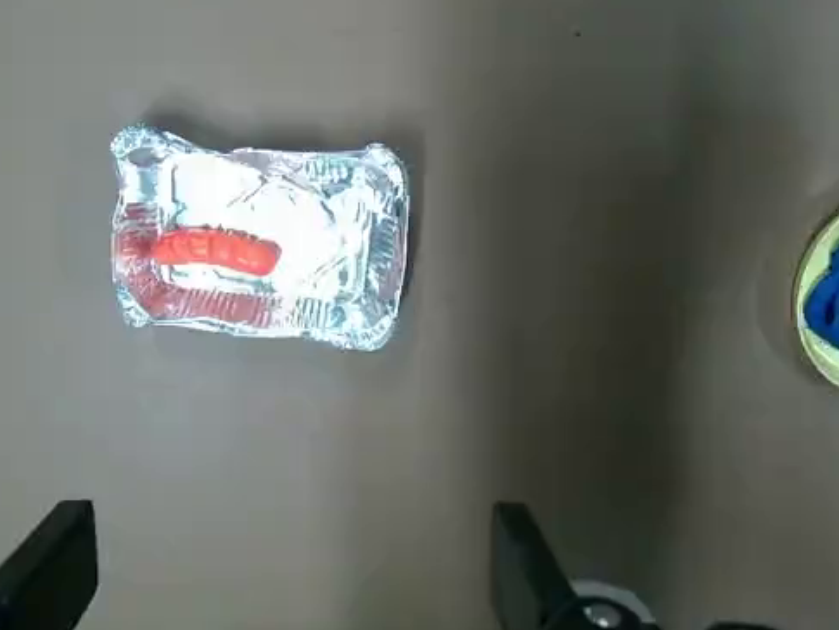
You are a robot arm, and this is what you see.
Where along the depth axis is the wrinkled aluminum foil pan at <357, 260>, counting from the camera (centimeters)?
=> 54.1cm, roughly.
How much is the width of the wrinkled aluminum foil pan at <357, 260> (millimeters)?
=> It measures about 144mm.
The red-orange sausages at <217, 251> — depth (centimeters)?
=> About 54.2cm.
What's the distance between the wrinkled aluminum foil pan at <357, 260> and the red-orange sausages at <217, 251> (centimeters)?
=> Estimated: 11.3cm.
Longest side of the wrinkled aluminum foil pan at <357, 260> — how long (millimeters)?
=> 226mm, roughly.
